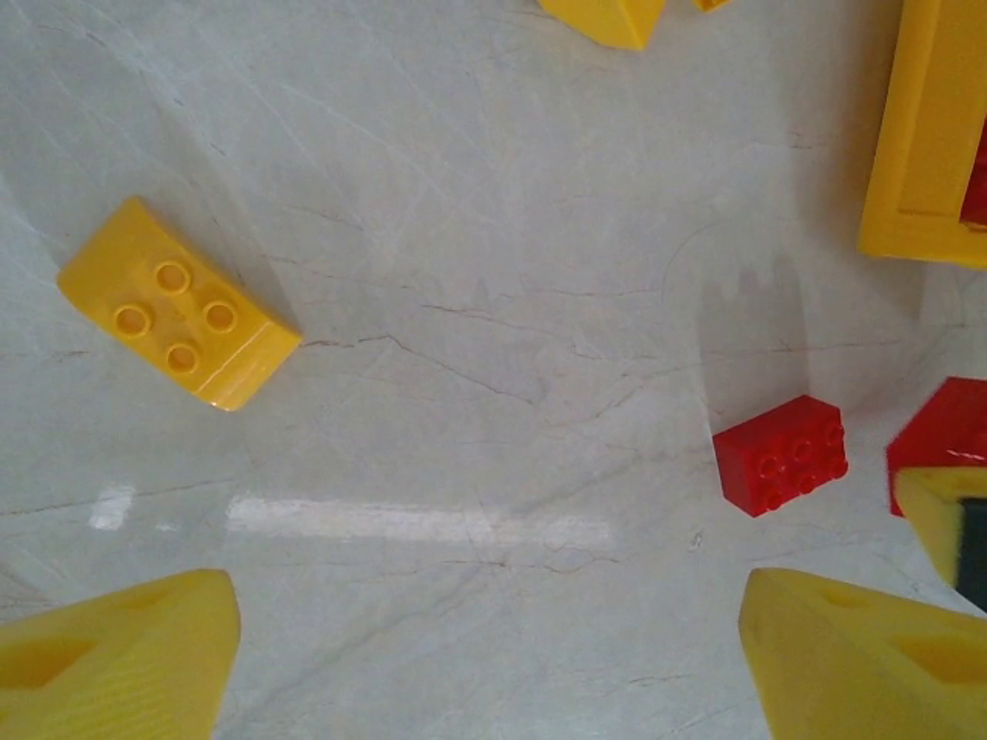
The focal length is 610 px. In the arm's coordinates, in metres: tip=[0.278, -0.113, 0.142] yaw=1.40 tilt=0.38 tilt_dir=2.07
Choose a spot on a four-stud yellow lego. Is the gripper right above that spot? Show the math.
Four-stud yellow lego: at (139, 281)
Spot straight below the gripper: (378, 398)
Offset right in the picture ≈ -0.065 m
Offset up in the picture ≈ 0.044 m
Picture right, in the arm's axes = (cos(yaw), sin(yaw)) = (cos(1.40), sin(1.40)) = (0.170, 0.985)
Picture up, in the arm's axes = (-sin(yaw), cos(yaw)) = (-0.985, 0.170)
Move = offset right × picture right + offset up × picture up = -0.065 × (0.170, 0.985) + 0.044 × (-0.985, 0.170) = (-0.054, -0.057) m
Target = tip + move = (0.278, -0.113) + (-0.054, -0.057) = (0.224, -0.170) m
Length of the move = √((-0.054)² + (-0.057)²) = 0.079 m
Lined up (within 0.02 m)? 0.079 ≥ 0.02, so no
